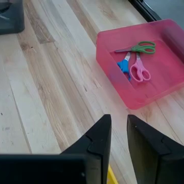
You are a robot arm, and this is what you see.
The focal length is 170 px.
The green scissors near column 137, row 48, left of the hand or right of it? right
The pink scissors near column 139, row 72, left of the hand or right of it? right
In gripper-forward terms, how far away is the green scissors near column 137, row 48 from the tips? about 372mm
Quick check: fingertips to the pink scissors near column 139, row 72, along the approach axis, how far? about 307mm
